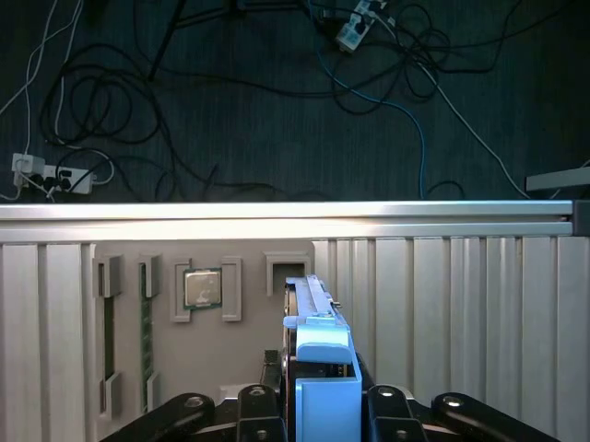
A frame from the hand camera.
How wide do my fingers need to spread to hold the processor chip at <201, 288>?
~0.034 m
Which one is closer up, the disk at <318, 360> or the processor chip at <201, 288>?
the disk
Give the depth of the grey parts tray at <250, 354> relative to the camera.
~0.351 m
